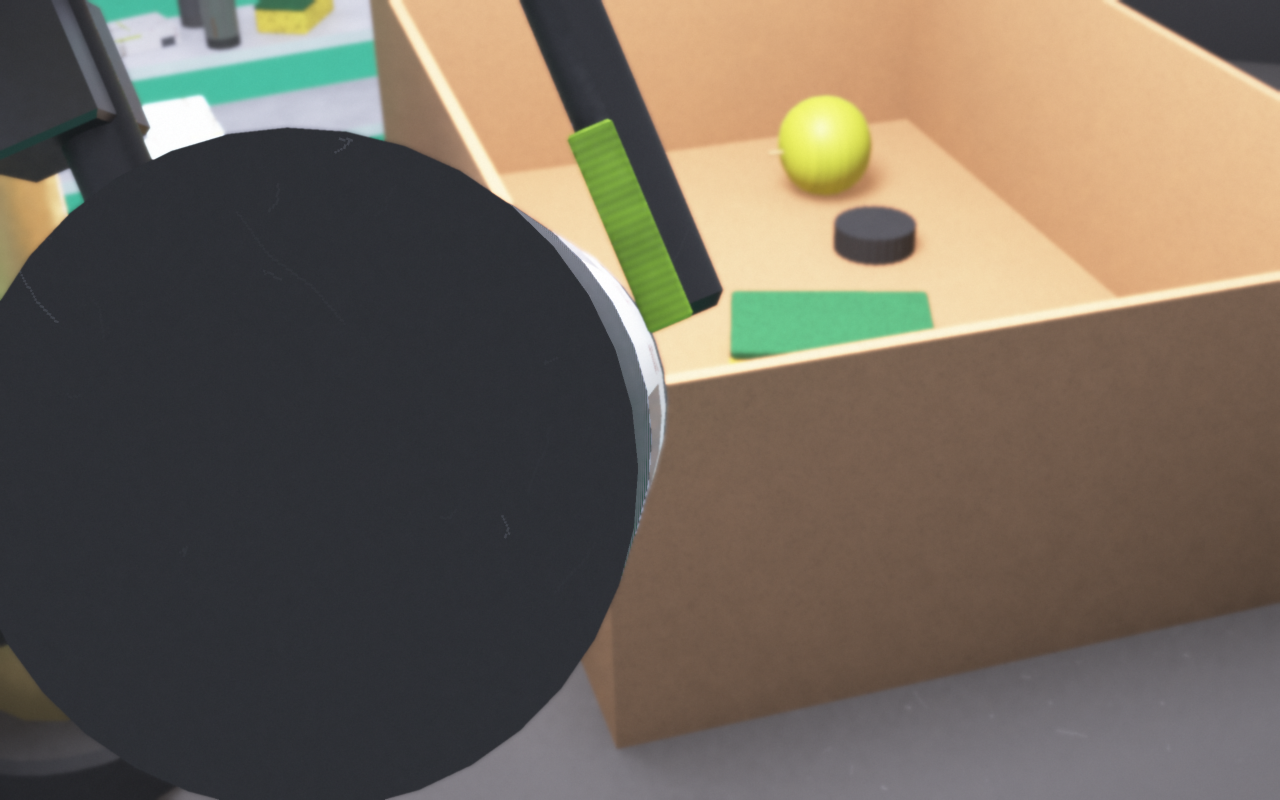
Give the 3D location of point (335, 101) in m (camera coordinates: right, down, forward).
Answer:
(-0.441, -0.432, 2.418)

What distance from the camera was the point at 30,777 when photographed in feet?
2.100

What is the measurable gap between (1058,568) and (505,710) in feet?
1.953

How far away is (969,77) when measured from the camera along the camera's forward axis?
1.153 meters

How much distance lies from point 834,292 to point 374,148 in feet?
2.705

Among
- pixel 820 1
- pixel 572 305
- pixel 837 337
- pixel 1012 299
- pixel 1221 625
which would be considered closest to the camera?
pixel 572 305

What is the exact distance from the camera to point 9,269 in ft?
1.884

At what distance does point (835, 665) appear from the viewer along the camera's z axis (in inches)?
27.55

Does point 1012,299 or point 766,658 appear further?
point 1012,299

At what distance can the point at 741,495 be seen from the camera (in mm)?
641

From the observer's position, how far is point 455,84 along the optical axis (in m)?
1.153

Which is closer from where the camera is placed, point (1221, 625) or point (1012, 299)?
point (1221, 625)

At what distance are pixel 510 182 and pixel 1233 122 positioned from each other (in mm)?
510

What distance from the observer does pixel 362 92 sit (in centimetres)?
244.7

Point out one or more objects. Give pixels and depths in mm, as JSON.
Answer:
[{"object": "cap", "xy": [874, 235], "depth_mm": 1052}]

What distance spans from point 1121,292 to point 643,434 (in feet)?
2.927

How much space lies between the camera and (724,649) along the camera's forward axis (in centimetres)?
67.8

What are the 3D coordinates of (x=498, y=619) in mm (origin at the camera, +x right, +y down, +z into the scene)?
(-12, 19, 146)
